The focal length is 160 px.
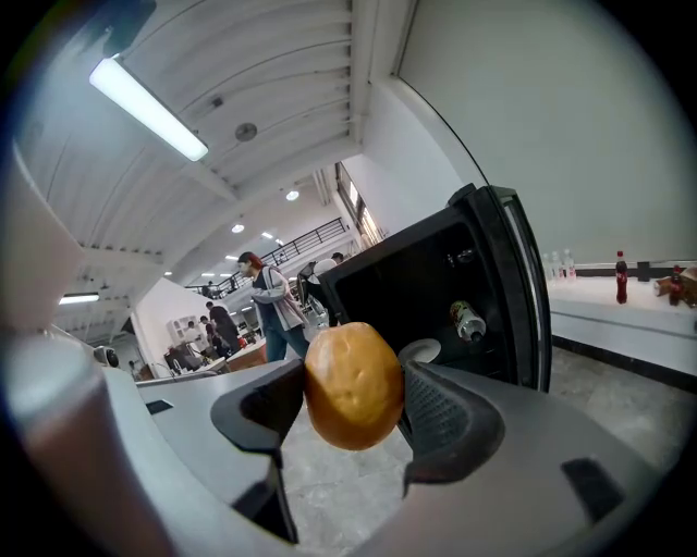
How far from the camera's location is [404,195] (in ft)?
6.061

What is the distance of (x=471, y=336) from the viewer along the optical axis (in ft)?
1.306

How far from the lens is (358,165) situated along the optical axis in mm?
2676

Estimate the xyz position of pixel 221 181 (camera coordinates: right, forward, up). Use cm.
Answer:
(-168.8, 163.3, 127.4)

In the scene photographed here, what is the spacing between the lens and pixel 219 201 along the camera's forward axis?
195.1 cm

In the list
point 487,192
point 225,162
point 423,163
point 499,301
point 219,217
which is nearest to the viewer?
point 487,192

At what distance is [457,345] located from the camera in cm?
49.5

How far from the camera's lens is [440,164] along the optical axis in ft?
3.550

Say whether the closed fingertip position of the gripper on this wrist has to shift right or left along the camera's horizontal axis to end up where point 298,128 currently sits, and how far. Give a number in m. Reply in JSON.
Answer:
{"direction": "left", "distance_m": 0.673}

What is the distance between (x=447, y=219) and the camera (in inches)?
11.16

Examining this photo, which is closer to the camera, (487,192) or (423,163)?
(487,192)

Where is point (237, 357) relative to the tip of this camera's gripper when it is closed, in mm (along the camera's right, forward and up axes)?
(-1453, 1658, -955)

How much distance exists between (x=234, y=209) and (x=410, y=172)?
2.383 metres

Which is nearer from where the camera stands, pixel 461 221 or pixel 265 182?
pixel 461 221

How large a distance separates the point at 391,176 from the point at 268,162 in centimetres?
173.1

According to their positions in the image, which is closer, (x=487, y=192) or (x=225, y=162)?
(x=487, y=192)

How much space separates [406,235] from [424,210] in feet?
5.319

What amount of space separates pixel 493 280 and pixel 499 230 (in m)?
0.103

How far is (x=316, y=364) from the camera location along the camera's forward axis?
94mm

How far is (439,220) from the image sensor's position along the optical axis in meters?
0.290

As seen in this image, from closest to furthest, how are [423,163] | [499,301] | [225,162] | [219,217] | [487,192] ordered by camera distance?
[487,192]
[499,301]
[423,163]
[225,162]
[219,217]

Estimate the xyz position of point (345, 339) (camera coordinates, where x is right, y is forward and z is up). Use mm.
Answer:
(-4, 100, -38)

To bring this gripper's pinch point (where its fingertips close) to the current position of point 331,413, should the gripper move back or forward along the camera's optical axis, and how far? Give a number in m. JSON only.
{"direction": "back", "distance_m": 0.028}

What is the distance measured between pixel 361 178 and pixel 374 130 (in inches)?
51.27

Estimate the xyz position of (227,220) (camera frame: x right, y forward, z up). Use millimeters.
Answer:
(-1919, 2119, 907)

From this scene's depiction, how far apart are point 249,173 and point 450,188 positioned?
2.499 m

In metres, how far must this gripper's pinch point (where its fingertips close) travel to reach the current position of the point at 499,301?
0.340
